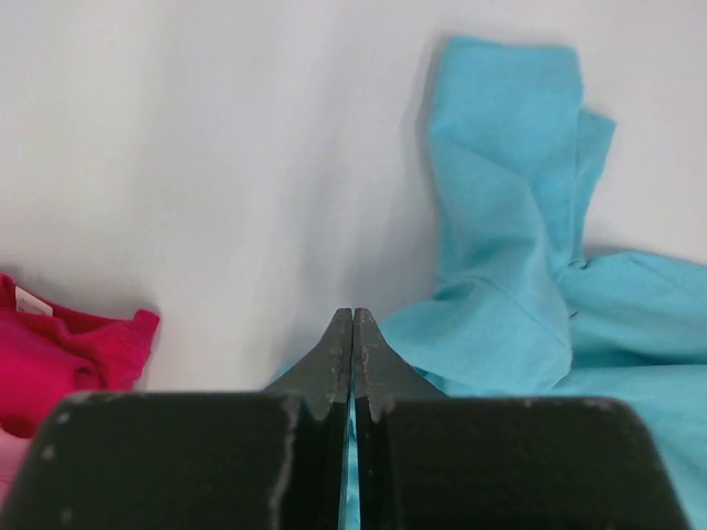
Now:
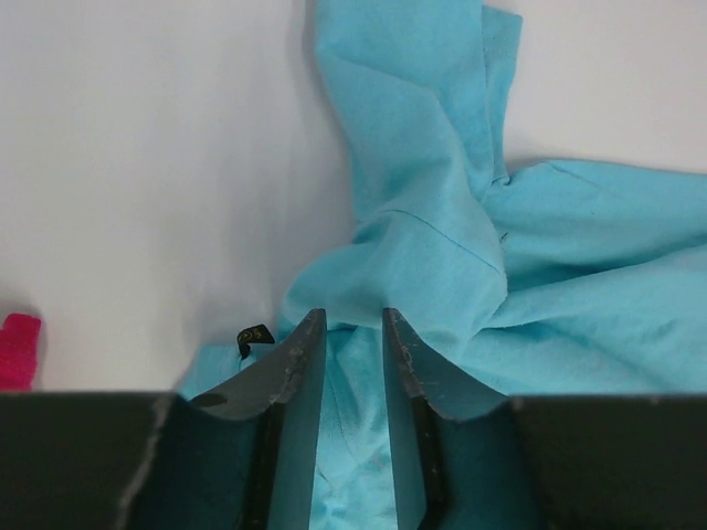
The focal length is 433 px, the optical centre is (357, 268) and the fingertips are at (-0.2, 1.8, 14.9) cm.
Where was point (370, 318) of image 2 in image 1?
[445, 368]
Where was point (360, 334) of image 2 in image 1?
[430, 379]
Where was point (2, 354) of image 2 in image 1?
[131, 341]
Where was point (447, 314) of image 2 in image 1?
[512, 377]
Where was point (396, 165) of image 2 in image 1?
[484, 238]
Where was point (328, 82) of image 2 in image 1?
[434, 161]
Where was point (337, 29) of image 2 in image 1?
[448, 117]
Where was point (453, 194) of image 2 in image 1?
[533, 271]
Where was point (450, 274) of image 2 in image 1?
[520, 342]
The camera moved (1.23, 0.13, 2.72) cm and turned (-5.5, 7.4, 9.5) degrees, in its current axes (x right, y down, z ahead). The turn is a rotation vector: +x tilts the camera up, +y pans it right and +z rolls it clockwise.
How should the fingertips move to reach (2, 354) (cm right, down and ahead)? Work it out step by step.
In image 1: (131, 341)
Lens distortion: small
Corrected for the turn = (131, 341) rotated by (5.5, -7.4, -9.5) degrees = (72, 346)
Parallax in x = 72 - 2 = 70 px
Pixels from centre = 72 - 357 = -285 px
Depth = (focal length * move right - pixels from centre * move ahead) / parallax = (433 * 1.23 - (-285) * 2.72) / 70 = (532.59 - (-775.2)) / 70 = 1307.79 / 70 = 18.7 cm
Right of the camera: about -15.5 cm
Down from the camera: about 3.8 cm
From the fingertips = (right, down, depth) - fingertips = (-15.5, 3.8, 18.7) - (-0.2, 1.8, 14.9) = (-15.3, 2.0, 3.8) cm
Between the fingers? no
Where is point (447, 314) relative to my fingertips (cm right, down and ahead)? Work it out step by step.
In image 1: (512, 377)
Lens distortion: small, but the point shifts too little to triangulate reliably
Depth: about 16.4 cm
Right of the camera = (x - centre x) * depth / focal length = (447 - 357) * 16.4 / 433 = 3.4 cm
Down from the camera = (y - centre y) * depth / focal length = (314 - 268) * 16.4 / 433 = 1.7 cm
From the fingertips = (right, down, depth) - fingertips = (3.4, 1.7, 16.4) - (-0.2, 1.8, 14.9) = (3.6, -0.1, 1.5) cm
Between the fingers? maybe
